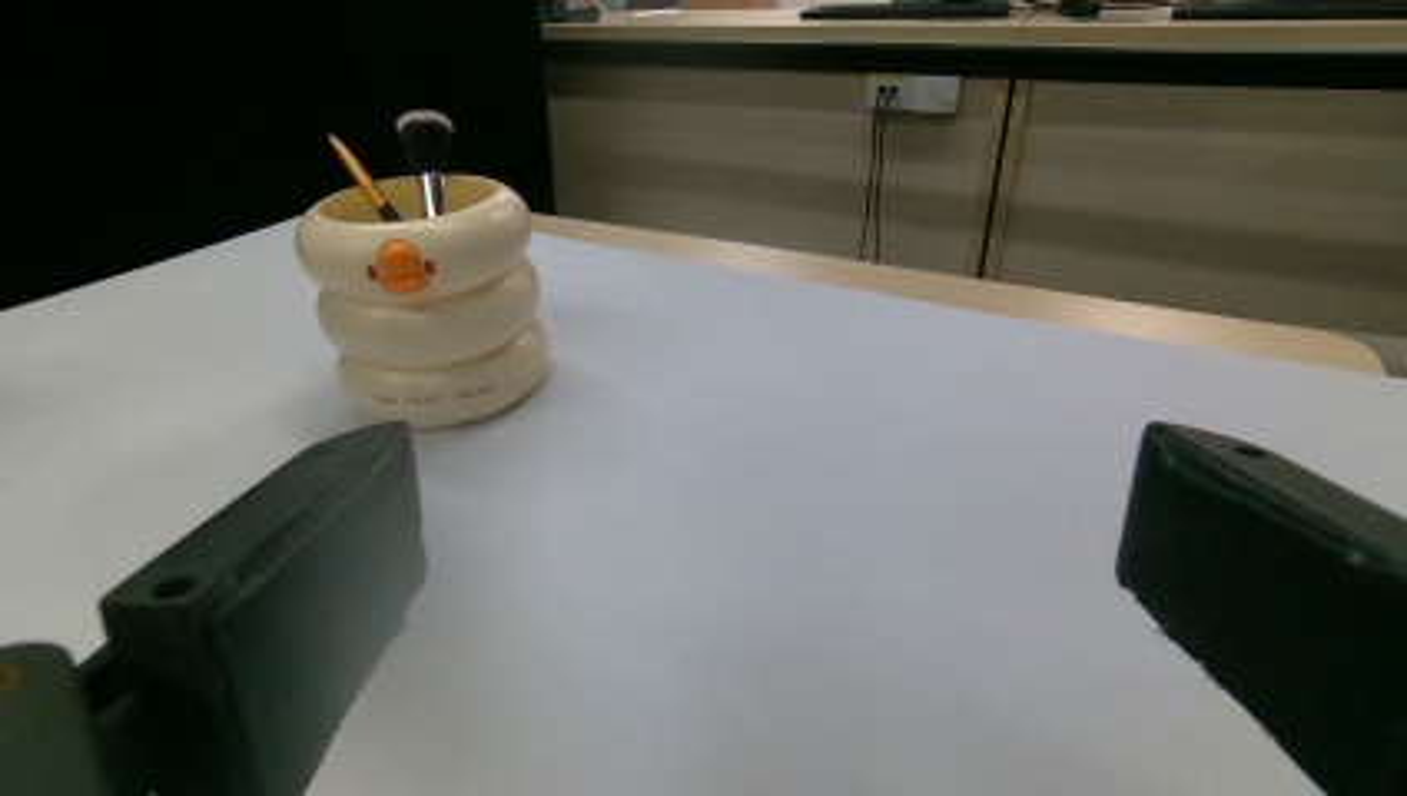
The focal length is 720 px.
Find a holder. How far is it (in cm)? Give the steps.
Position in the image: (436, 300)
Opposite edges: (320, 319), (539, 285)
Span in the image = sqrt((539 - 320)**2 + (319 - 285)**2) = 222 px
Actual span ~ 9.8 cm
Depth = focal length * actual span / span in the image = 720 * 9.8 / 222 = 31.8 cm
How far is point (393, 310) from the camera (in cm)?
30.5
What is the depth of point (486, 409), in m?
0.338
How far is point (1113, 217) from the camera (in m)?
1.383
